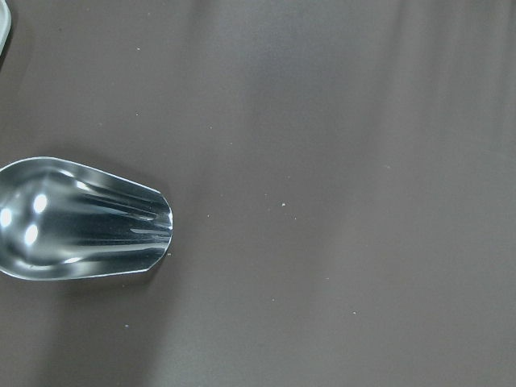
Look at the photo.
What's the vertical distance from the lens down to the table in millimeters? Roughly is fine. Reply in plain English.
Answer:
The camera is at 349 mm.
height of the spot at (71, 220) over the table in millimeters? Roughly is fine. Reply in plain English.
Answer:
Its height is 20 mm.
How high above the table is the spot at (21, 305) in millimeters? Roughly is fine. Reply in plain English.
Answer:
Its height is 0 mm.
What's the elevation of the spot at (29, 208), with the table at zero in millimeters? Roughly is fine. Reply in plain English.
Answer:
It's 25 mm up.
